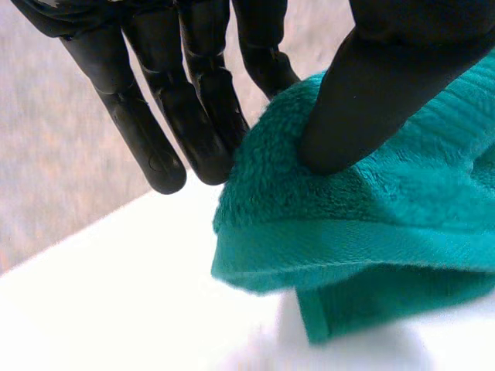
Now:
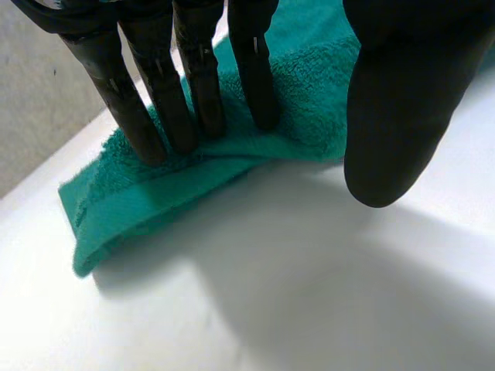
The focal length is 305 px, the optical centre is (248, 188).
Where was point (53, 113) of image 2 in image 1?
[96, 195]
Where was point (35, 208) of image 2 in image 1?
[61, 289]
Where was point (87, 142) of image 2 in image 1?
[117, 232]
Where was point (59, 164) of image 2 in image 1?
[89, 245]
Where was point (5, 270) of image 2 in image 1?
[24, 351]
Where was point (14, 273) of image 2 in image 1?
[32, 359]
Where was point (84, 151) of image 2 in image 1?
[113, 243]
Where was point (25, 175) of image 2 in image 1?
[56, 242]
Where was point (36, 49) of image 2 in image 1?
[100, 147]
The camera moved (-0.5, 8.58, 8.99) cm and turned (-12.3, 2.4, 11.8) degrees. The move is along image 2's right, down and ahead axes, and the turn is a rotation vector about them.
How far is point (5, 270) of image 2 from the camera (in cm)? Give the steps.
In image 1: (24, 351)
Lens distortion: small
With the camera's turn undone = (24, 351) rotated by (12.3, -2.4, -11.8) degrees = (57, 317)
Parallax in x = 57 - 5 = 52 px
Pixels from centre = 57 - 248 = -191 px
Depth = (focal length * move right - pixels from centre * move ahead) / parallax = (305 * (-0.5) - (-191) * 8.99) / 52 = (-152.5 - (-1717.09)) / 52 = 1564.59 / 52 = 30.1 cm
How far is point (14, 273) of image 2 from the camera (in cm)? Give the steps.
In image 1: (32, 359)
Lens distortion: small
With the camera's turn undone = (32, 359) rotated by (12.3, -2.4, -11.8) degrees = (67, 322)
Parallax in x = 67 - 14 = 53 px
Pixels from centre = 67 - 248 = -181 px
Depth = (focal length * move right - pixels from centre * move ahead) / parallax = (305 * (-0.5) - (-181) * 8.99) / 53 = (-152.5 - (-1627.19)) / 53 = 1474.69 / 53 = 27.8 cm
